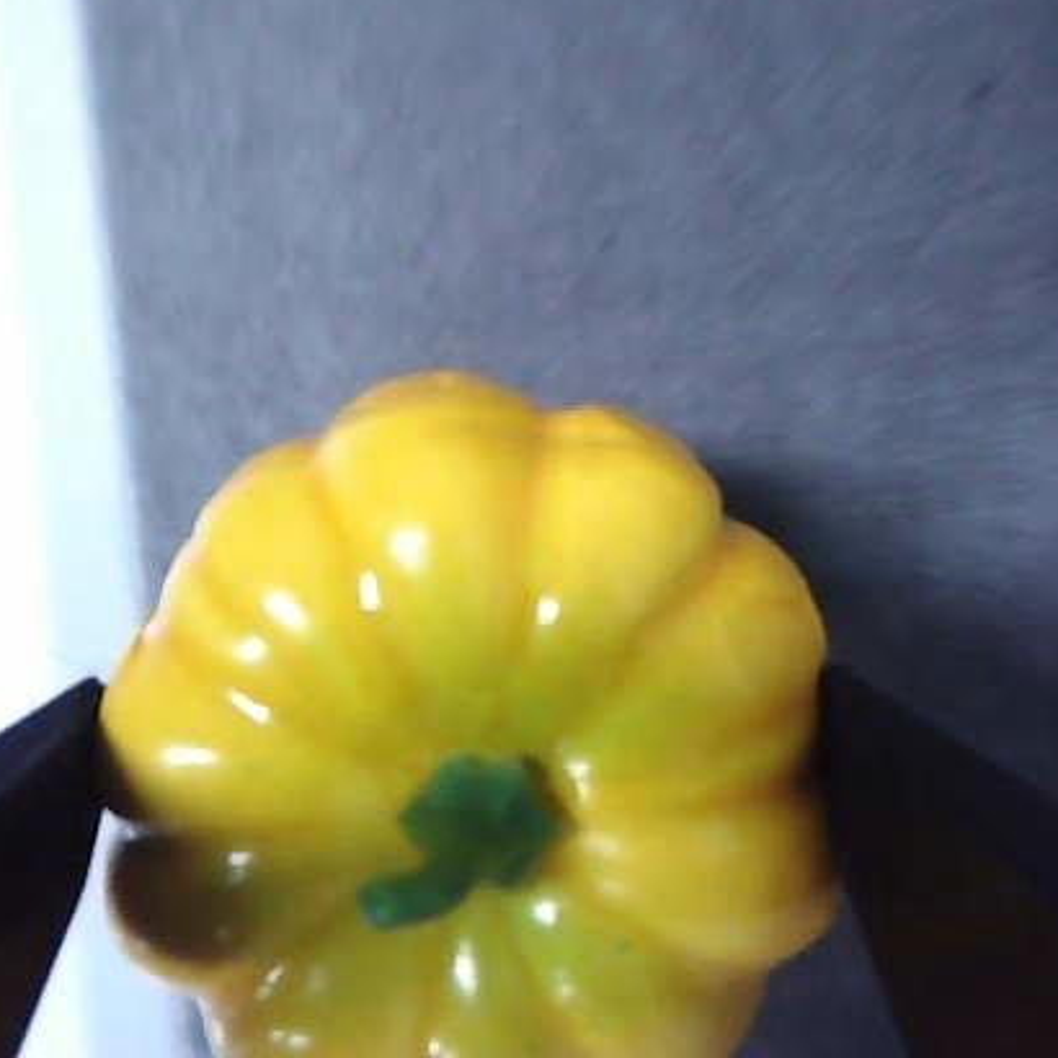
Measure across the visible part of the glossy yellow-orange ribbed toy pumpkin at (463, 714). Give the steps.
True size ~ 7.0 cm
Endpoints: (101, 714), (814, 714)
Size in the image = 814 - 101 = 713 px
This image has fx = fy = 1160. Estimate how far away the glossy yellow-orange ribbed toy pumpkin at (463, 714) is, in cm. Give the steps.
Depth = focal length * true size / size in the image = 1160 * 7.0 / 713 = 11.4 cm
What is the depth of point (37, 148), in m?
0.199
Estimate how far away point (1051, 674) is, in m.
0.180
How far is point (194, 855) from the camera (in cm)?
10.8
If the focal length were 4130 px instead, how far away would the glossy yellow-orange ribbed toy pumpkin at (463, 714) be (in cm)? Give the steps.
Depth = focal length * true size / size in the image = 4130 * 7.0 / 713 = 40.5 cm
